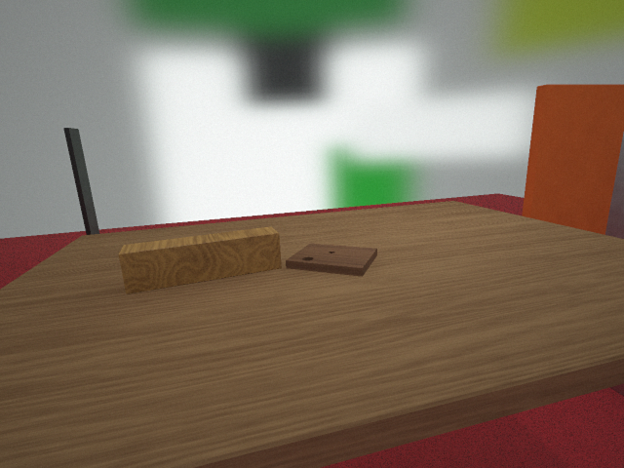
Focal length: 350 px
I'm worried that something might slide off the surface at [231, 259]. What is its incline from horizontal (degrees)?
90 degrees
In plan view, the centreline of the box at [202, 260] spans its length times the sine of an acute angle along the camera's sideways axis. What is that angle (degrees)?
70 degrees
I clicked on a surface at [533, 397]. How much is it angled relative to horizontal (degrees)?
90 degrees
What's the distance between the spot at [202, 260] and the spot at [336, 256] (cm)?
19.6 cm
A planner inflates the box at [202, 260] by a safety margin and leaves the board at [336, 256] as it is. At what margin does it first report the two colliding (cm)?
0.7 cm
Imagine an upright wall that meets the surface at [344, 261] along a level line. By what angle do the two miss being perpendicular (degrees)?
1 degree
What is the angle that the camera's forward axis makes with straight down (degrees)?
75 degrees
